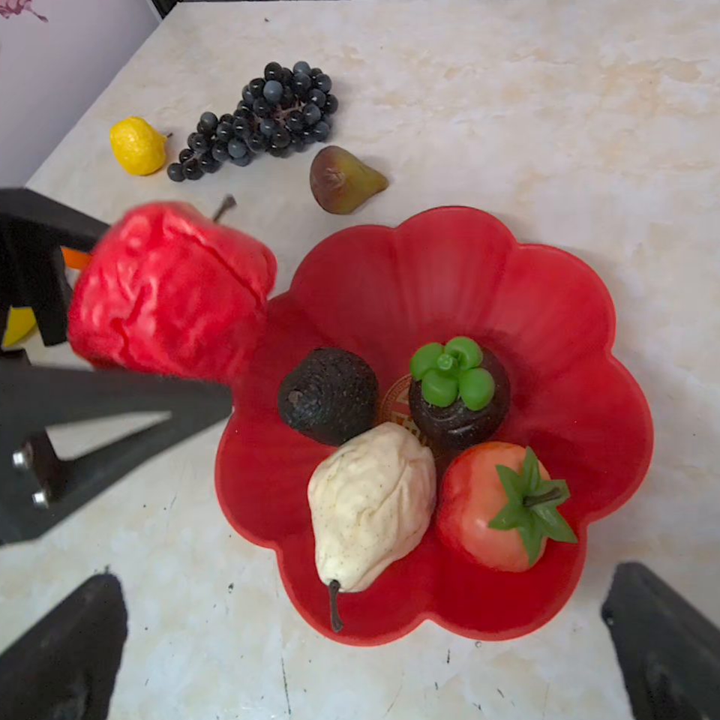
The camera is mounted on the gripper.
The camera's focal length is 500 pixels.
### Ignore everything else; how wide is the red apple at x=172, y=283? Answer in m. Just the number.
0.063

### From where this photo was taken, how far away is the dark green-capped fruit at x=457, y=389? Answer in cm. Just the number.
28.8

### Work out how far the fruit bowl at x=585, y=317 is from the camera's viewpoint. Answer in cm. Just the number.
30.3

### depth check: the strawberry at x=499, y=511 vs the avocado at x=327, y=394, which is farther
avocado

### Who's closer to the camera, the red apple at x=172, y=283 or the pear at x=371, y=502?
red apple

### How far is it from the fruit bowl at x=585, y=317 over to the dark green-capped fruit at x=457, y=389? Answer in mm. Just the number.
90

